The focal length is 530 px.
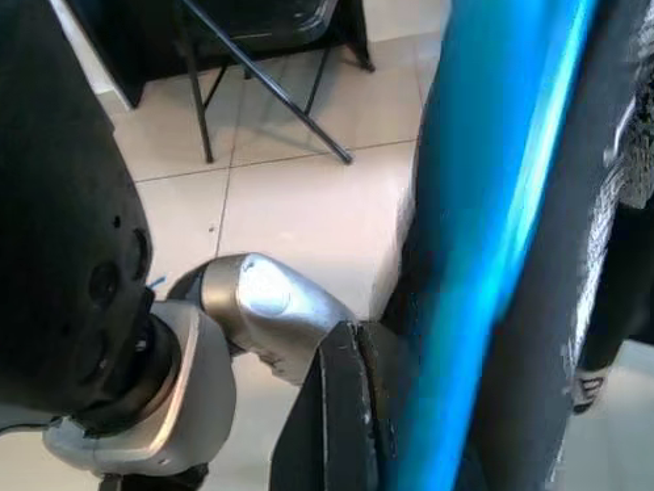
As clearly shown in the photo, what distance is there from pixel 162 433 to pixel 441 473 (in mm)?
311

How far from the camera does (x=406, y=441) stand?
6.3cm

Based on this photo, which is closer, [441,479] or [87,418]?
[441,479]

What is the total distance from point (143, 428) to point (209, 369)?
64 millimetres

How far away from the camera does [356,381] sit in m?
0.072

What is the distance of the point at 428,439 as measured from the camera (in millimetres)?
64

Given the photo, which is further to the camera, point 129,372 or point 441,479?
point 129,372

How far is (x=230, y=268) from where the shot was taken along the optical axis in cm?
46.3

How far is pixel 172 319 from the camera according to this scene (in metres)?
0.378

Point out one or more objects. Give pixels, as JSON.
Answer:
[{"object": "blue bar", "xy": [485, 285]}]

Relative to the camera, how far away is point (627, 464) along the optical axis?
83.8 cm

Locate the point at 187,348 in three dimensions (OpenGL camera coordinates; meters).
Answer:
(-0.099, -0.072, -0.364)

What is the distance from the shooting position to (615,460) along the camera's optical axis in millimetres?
843

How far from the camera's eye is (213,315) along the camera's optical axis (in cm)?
44.9

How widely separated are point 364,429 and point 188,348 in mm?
320

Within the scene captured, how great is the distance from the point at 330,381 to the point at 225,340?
0.363m

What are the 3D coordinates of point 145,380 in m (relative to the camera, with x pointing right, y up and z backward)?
(-0.116, -0.086, -0.329)
